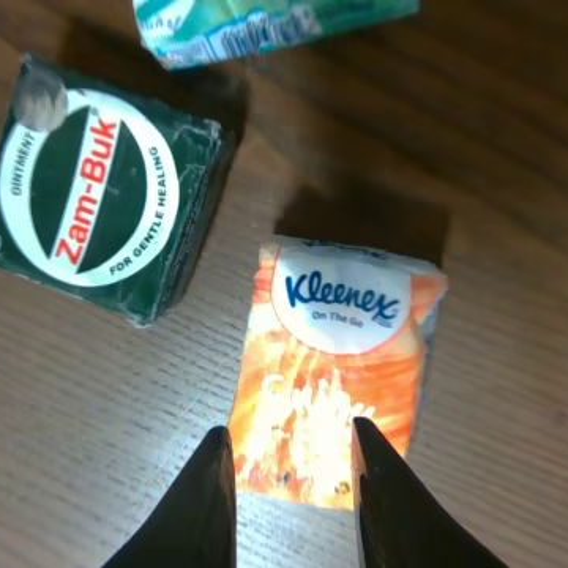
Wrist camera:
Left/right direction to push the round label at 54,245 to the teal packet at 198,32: right.
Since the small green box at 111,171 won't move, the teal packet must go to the left in the image to meet it.
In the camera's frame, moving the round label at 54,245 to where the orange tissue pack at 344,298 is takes 3in right, 1in down and 1in back.
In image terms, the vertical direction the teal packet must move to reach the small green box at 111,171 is down.
